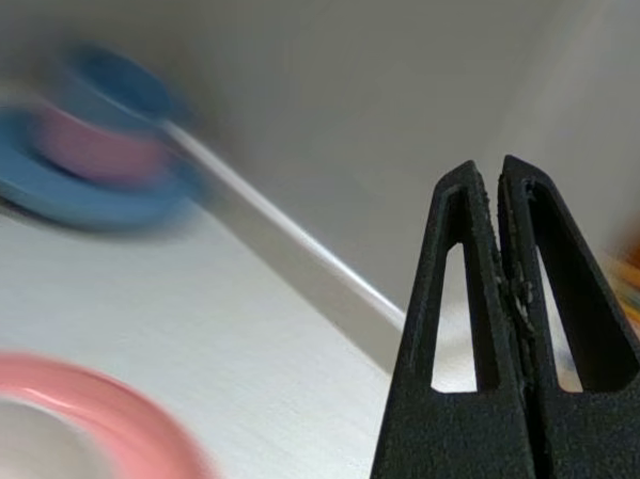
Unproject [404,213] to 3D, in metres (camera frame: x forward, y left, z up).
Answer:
(0.545, -0.066, 0.020)

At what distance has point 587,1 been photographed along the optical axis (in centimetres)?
42.6

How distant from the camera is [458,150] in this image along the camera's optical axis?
1.639ft

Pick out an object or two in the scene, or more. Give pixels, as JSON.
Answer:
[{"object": "pink plate", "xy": [149, 443]}]

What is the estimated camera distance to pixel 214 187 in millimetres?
702

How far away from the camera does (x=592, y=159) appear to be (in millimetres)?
536

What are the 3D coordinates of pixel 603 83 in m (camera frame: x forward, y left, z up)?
(0.488, -0.207, 0.115)

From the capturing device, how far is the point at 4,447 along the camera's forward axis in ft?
1.11

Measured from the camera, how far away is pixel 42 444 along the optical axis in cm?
33.7

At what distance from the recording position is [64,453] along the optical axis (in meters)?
0.34

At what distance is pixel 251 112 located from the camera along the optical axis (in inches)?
26.37
